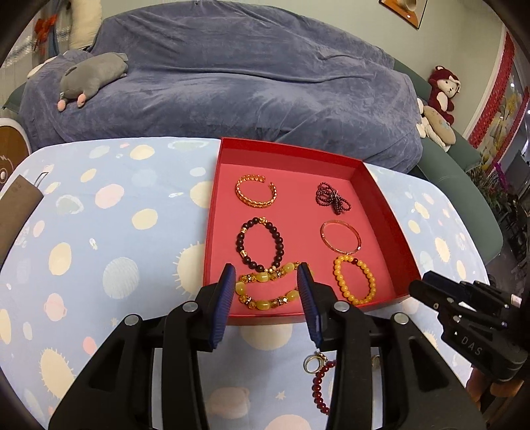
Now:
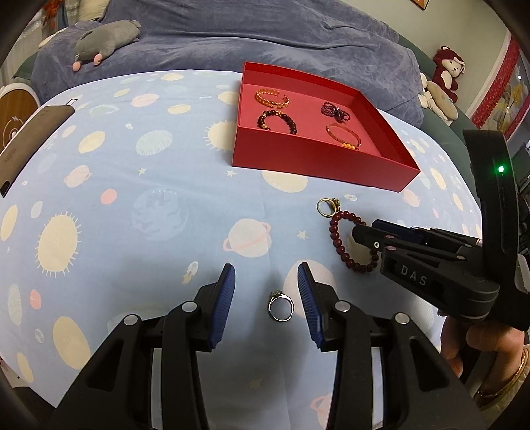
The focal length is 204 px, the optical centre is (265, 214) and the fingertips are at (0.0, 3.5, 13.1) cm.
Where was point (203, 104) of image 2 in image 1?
[173, 208]
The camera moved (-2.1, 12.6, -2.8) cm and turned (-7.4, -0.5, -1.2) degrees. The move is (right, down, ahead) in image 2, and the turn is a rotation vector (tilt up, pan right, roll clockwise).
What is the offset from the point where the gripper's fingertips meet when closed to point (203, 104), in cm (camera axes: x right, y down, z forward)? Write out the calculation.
Match in image 1: (173, 208)
Lens distortion: too large to triangulate
Depth by eye ≈ 26.3 cm
Right of the camera ≈ -9.2 cm
Down from the camera ≈ -16.6 cm
From the fingertips = (right, down, depth) − fingertips = (-9.2, -16.6, 26.3) − (0.0, 3.5, 13.1) = (-9.2, -20.1, 13.2) cm
Would the fingertips close on that exact spot? no
